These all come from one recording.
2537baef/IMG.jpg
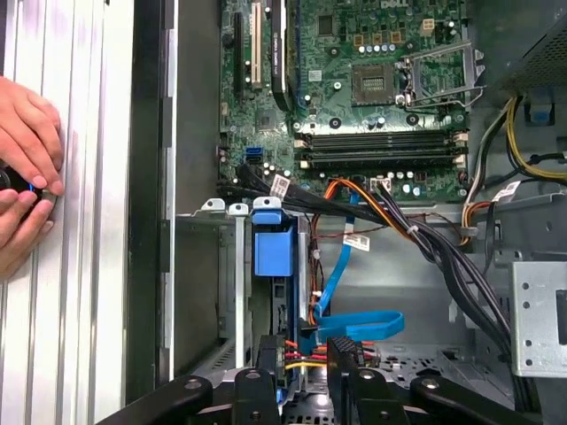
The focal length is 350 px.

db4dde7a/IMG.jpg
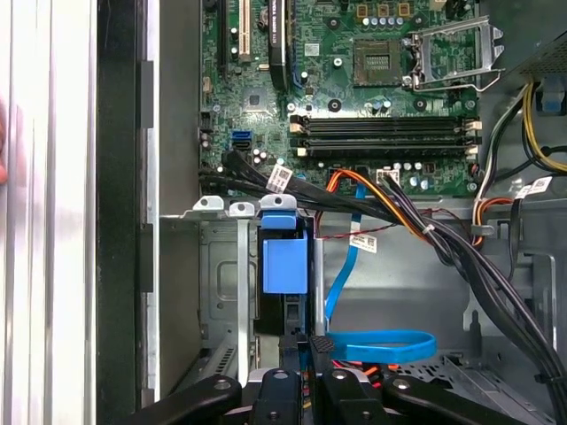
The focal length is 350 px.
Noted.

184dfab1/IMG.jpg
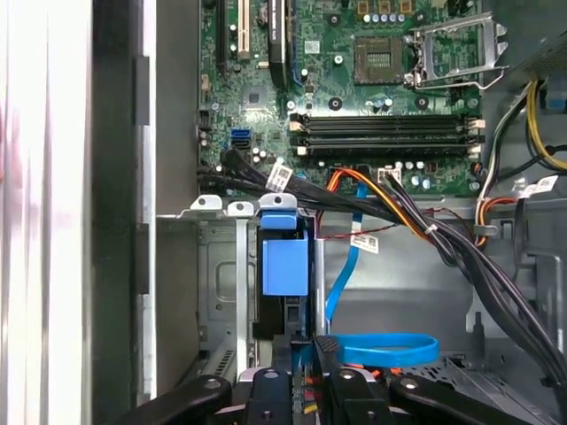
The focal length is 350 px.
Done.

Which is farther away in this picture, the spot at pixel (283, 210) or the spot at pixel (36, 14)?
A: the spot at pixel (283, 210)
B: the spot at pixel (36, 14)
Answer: B
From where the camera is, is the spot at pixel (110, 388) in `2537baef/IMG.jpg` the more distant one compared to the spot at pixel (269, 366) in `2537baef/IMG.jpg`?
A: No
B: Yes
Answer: B
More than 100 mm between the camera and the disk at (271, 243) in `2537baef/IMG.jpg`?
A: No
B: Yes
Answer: B
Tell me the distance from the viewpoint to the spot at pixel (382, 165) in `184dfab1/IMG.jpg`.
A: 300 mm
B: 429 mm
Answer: A
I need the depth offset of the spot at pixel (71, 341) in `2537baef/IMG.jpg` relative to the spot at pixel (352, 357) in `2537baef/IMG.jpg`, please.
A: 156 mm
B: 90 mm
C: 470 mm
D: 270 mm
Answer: D
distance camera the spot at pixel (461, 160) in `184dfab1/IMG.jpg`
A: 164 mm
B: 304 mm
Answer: B
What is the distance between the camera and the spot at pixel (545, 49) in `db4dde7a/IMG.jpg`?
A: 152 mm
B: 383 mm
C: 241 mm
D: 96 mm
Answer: C
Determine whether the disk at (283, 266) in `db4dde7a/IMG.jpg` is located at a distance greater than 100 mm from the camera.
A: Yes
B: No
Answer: A
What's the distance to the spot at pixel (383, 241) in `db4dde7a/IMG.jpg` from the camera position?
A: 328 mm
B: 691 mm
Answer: A
